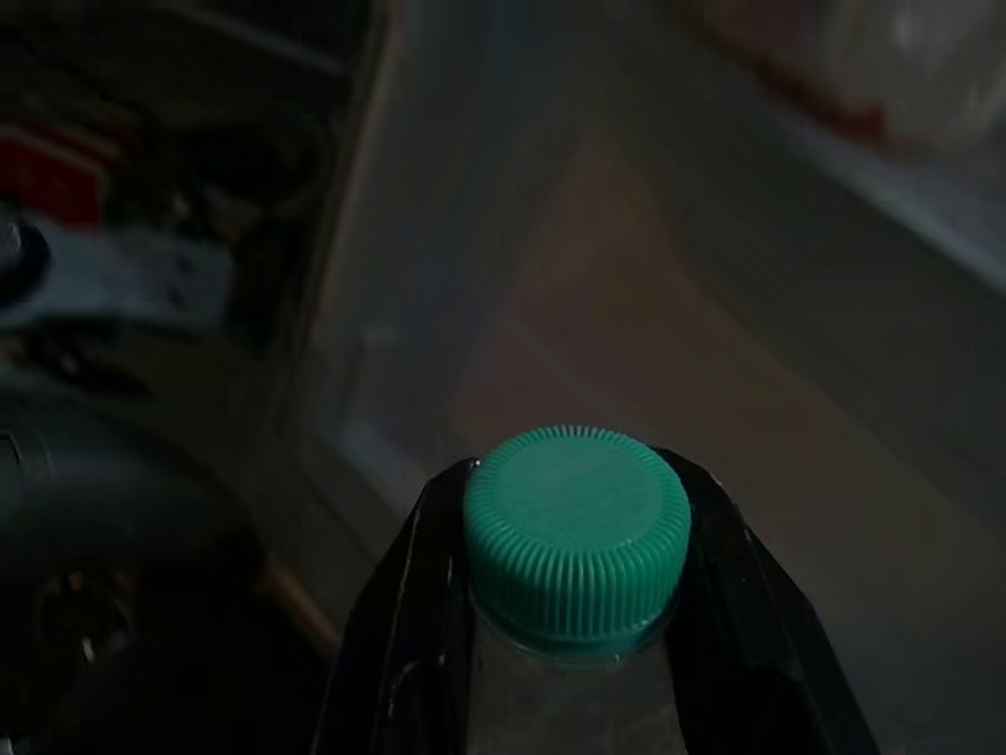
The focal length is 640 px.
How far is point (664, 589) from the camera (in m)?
0.071
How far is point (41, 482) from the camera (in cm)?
31.5
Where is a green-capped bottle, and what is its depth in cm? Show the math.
Position in the image: (577, 545)
Edges: (472, 590), (673, 590)
Span in the image = 673 - 472 = 201 px
True span ≈ 2.3 cm
Distance = focal length · true span / span in the image = 640 · 2.3 / 201 = 7.3 cm
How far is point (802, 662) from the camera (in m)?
0.063
